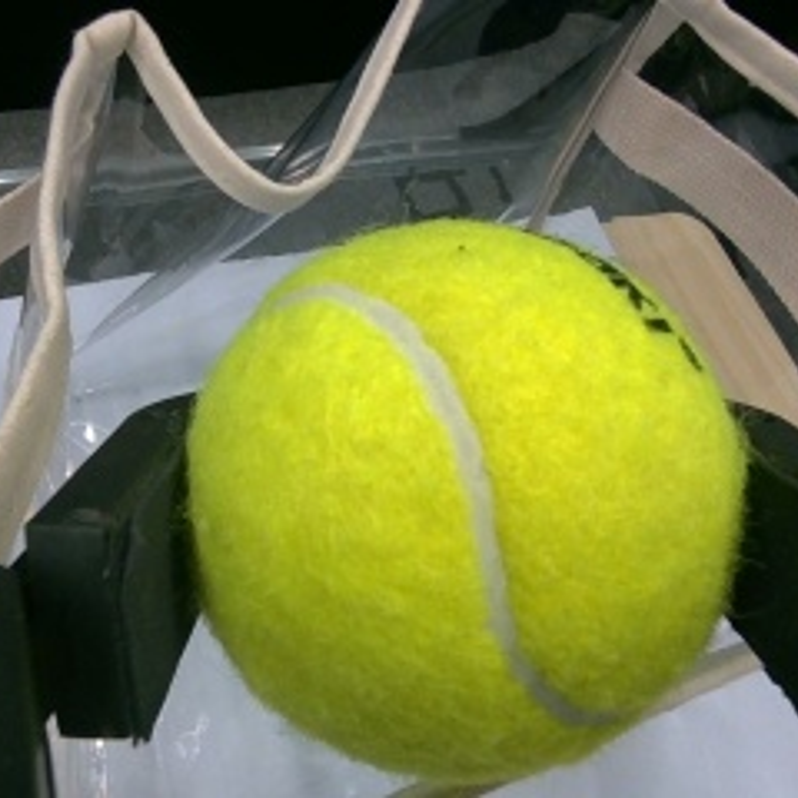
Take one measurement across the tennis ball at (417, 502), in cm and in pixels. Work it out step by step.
Physical size ≈ 5.9 cm
Endpoints: (191, 502), (739, 502)
Apparent size = 739 - 191 = 548 px
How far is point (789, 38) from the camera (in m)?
1.165
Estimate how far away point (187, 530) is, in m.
0.083
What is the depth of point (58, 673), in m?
0.069
